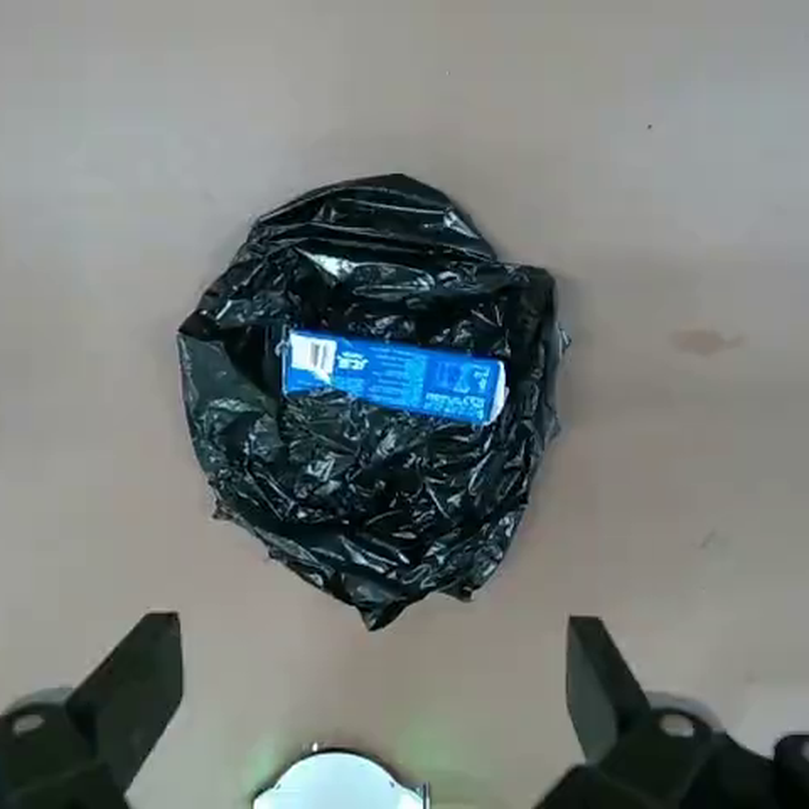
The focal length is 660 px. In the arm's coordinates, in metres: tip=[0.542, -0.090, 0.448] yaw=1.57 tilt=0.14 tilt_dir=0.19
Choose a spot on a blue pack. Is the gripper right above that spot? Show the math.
Blue pack: at (395, 375)
Where the gripper would land: (397, 349)
Gap right in the picture: about -0.002 m
Gap up in the picture: about -0.022 m
Picture right, in the arm's axes = (cos(yaw), sin(yaw)) = (cos(1.57), sin(1.57)) = (0.001, 1.000)
Picture up, in the arm's axes = (-sin(yaw), cos(yaw)) = (-1.000, 0.001)
Move = gap right * picture right + gap up * picture up = -0.002 * (0.001, 1.000) + (-0.022) * (-1.000, 0.001) = (0.022, -0.002) m
Goal = tip + move = (0.542, -0.090) + (0.022, -0.002) = (0.564, -0.092) m
Distance to move = sqrt(0.022^2 + (-0.002)^2) = 0.022 m
Lined up (within 0.02 m)? 0.022 >= 0.02, so no
